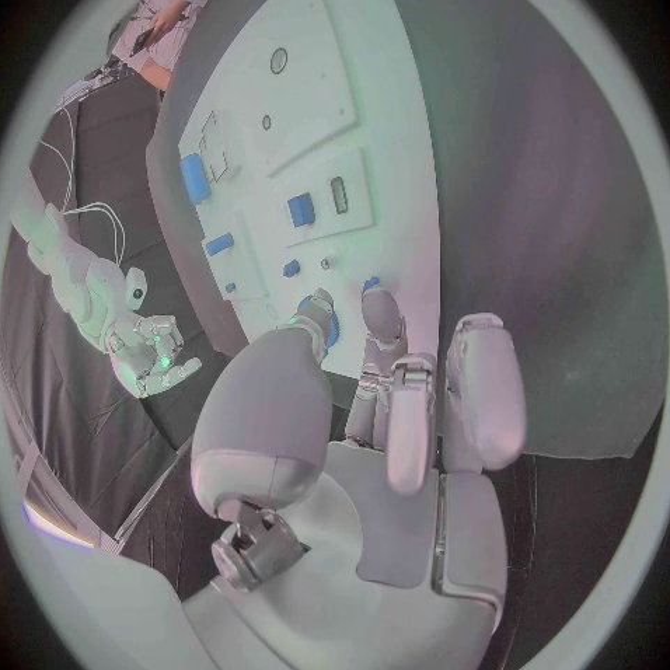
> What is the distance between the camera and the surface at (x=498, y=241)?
10.5 cm
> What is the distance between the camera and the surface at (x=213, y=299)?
43.9 cm
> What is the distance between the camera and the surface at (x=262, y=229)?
21.3 cm
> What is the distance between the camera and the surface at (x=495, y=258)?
11.2 cm
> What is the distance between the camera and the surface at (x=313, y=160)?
14.4 cm
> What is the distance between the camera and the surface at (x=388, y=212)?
13.6 cm
